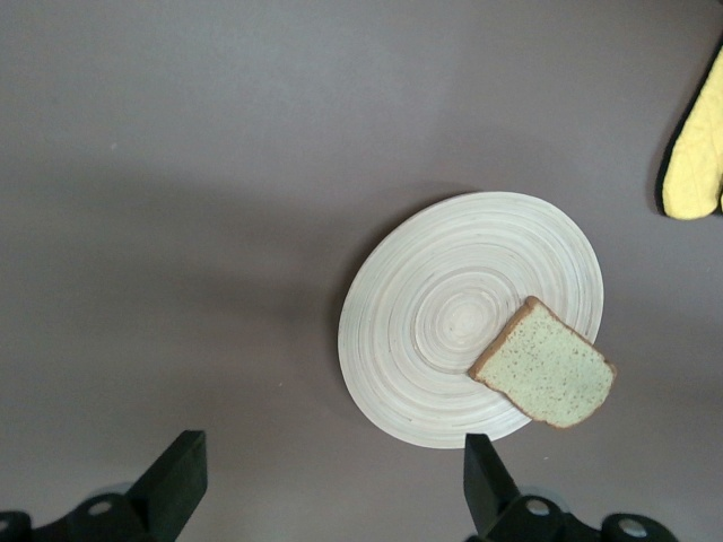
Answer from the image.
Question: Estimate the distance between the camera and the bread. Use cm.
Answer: approx. 48.8 cm

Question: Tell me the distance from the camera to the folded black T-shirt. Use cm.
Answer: The camera can't see the folded black T-shirt from here.

